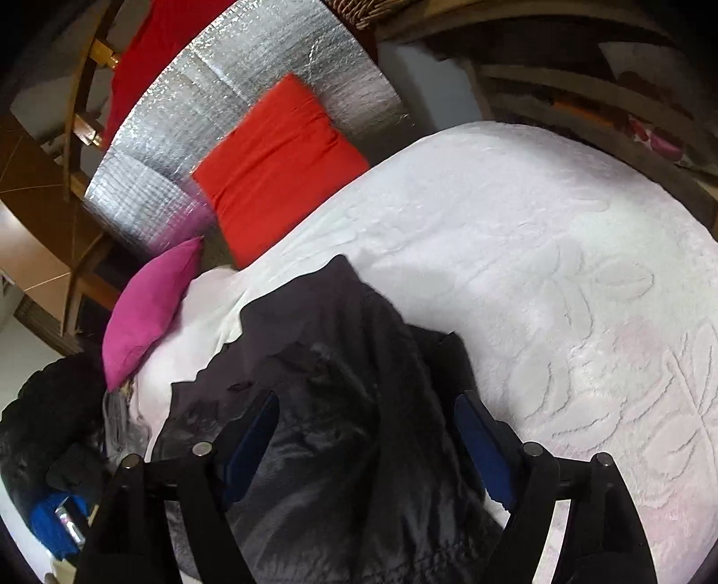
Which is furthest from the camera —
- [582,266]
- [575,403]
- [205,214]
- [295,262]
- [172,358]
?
[205,214]

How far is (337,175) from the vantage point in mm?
556

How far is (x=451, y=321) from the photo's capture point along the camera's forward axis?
22.0cm

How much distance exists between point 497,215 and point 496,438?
0.782 feet

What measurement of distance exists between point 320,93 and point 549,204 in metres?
0.695

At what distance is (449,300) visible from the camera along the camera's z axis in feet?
0.758

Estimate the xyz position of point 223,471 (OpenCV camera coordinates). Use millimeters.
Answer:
(-41, 46, 64)

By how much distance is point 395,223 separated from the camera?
1.097 ft

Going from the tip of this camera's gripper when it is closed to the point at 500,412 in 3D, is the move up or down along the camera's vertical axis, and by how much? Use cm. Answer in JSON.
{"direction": "down", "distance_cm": 2.8}

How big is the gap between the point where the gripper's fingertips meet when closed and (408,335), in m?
0.066

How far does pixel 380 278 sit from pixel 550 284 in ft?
0.572

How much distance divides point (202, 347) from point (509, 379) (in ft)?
1.772

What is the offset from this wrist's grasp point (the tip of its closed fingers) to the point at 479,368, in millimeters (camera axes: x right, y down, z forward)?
(83, 2, 56)

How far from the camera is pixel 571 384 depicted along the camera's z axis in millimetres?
138

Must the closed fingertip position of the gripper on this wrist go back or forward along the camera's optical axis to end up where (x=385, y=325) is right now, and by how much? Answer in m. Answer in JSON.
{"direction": "forward", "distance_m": 0.068}

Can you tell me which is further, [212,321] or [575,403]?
[212,321]

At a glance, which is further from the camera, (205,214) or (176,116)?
(205,214)

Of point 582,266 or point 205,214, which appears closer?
point 582,266

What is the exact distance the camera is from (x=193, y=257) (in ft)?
2.160

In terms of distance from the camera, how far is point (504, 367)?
0.174 meters

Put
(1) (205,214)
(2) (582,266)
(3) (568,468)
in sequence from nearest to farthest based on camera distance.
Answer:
(3) (568,468) → (2) (582,266) → (1) (205,214)

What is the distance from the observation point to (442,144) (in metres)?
0.386

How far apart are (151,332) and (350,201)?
1.580ft

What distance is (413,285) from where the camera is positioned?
26.4cm

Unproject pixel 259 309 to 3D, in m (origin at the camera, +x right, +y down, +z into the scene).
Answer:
(-0.121, -0.007, 0.303)

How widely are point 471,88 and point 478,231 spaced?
764 millimetres

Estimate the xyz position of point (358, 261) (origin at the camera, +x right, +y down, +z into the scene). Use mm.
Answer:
(-7, -66, 336)
